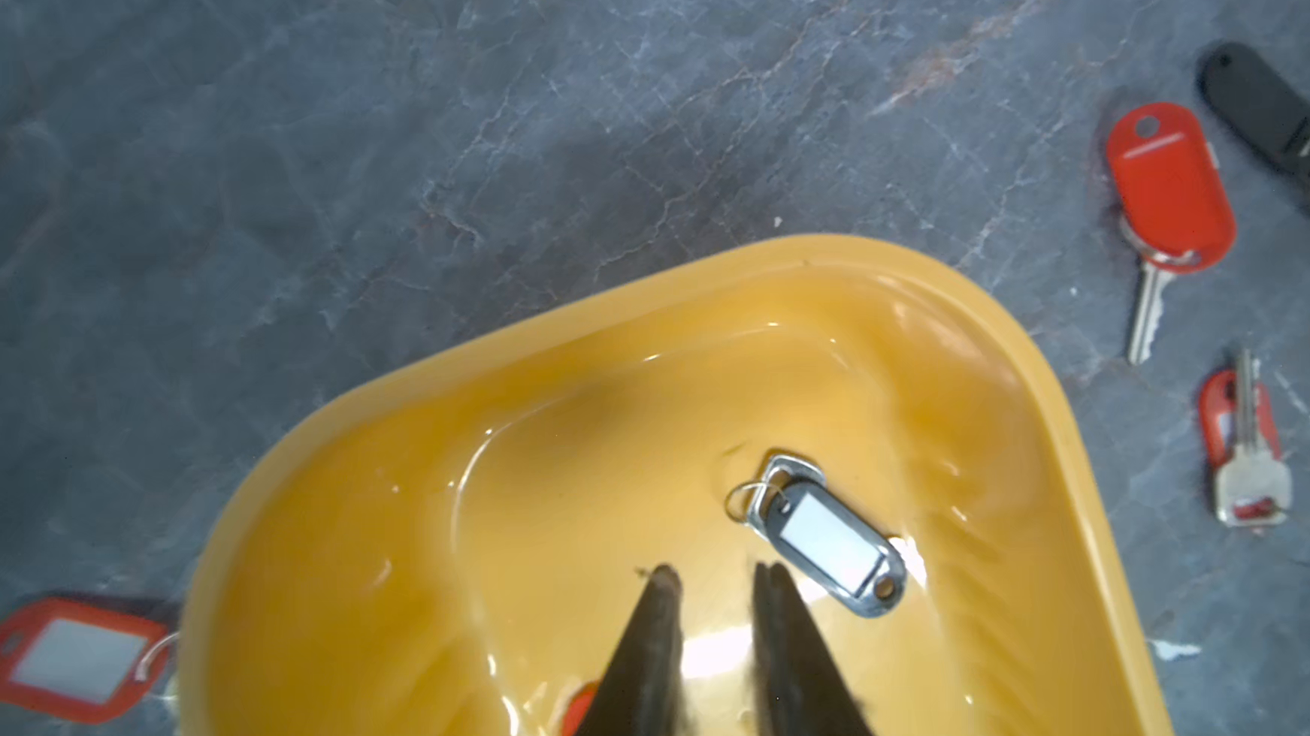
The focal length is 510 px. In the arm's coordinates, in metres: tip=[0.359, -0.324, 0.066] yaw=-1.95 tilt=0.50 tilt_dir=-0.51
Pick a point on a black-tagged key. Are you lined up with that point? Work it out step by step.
Black-tagged key: at (1270, 115)
Going straight down, the gripper lands at: (704, 483)
Error right in the image ~ 0.182 m
Error up in the image ~ 0.106 m
Image right, in the arm's axes = (cos(yaw), sin(yaw)) = (cos(-1.95), sin(-1.95)) = (-0.370, -0.929)
Image up, in the arm's axes = (-sin(yaw), cos(yaw)) = (0.929, -0.370)
Move = error right * image right + error up * image up = 0.182 * (-0.370, -0.929) + 0.106 * (0.929, -0.370) = (0.031, -0.208) m
Goal = tip + move = (0.359, -0.324) + (0.031, -0.208) = (0.390, -0.532) m
Length of the move = sqrt(0.031**2 + (-0.208)**2) = 0.210 m
Lined up (within 0.02 m)? 0.210 >= 0.02, so no
